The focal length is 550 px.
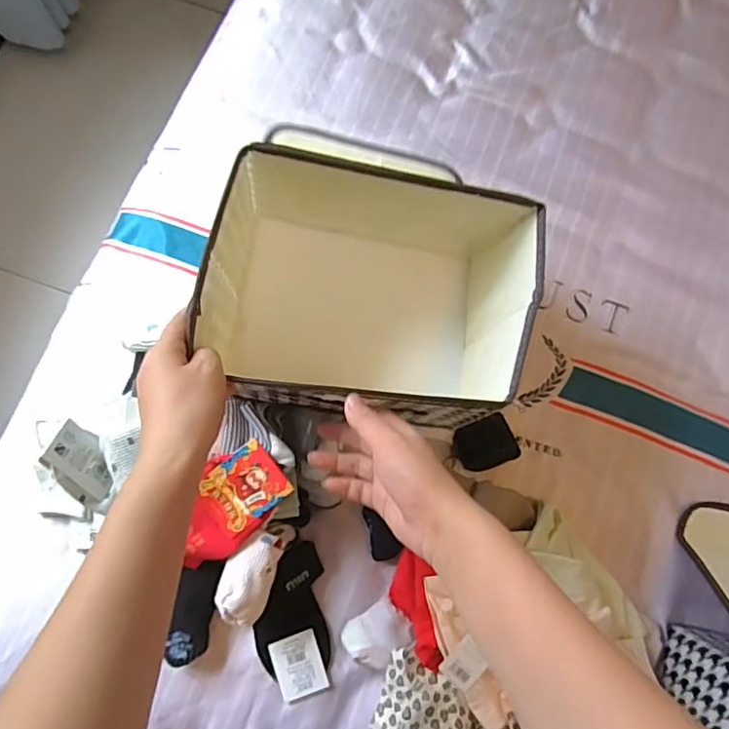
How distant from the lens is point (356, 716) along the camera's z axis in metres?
0.600

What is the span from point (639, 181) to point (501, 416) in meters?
0.395

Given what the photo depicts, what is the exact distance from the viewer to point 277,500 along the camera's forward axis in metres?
0.546

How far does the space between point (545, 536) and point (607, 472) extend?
129 mm

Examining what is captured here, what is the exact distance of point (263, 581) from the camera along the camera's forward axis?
0.546m

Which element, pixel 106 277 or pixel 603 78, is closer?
pixel 106 277

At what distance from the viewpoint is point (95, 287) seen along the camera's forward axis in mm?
704

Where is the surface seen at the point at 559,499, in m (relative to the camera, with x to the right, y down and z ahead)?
(0.234, 0.161, 0.661)

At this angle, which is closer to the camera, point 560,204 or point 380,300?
point 380,300

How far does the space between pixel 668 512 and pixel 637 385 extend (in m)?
0.154

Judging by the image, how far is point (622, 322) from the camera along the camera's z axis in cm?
70.4

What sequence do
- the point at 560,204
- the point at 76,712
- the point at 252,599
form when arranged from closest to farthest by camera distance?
the point at 76,712
the point at 252,599
the point at 560,204

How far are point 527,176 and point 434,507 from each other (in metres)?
0.560

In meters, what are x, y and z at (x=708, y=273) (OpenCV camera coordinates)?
(0.460, -0.122, 0.738)

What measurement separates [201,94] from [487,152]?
1.352 ft

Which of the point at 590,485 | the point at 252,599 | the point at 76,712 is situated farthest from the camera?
the point at 590,485

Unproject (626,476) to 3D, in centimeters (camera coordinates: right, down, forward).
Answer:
(31.4, 13.4, 66.4)

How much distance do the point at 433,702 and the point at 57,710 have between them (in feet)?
1.351

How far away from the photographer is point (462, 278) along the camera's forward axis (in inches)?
23.66

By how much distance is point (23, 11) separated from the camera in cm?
127.0

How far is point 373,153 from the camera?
67.2 cm

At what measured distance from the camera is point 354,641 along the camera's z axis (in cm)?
59.2
